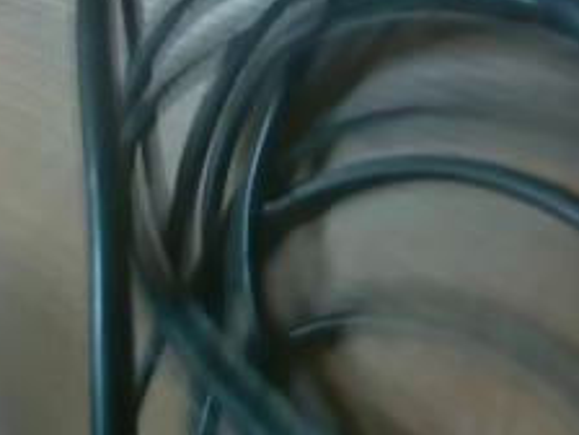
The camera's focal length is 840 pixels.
> Give me the depth of the spot at pixel 314,14. Answer in centimetres. No need to be exact.
approximately 14 cm
> Can you tell how far the spot at pixel 301,397 is from the camera? Answer in centimetres. No need to be exact.
approximately 14 cm
> What distance separates the spot at pixel 166,27 from the camera? Answer in centimetres. No need to be exact.
approximately 16 cm
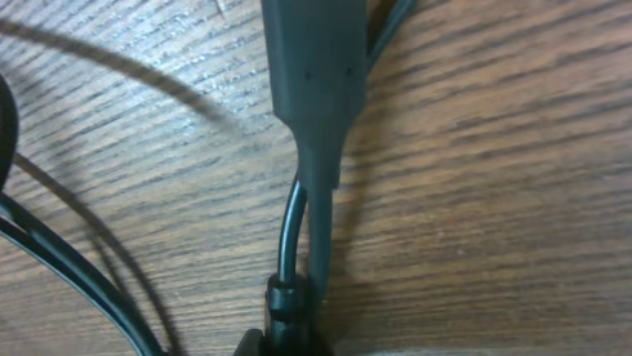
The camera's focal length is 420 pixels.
> Give me the depth of the spot at pixel 426,182. Answer in centimetres. No need to be exact.
approximately 8 cm
> Can you tell how far the spot at pixel 265,138 is from the camera? Answer in centimetres. No need to be exact.
approximately 8 cm
> What distance separates the spot at pixel 523,116 from the camera? Answer in centimetres. No need to be exact.
approximately 7 cm
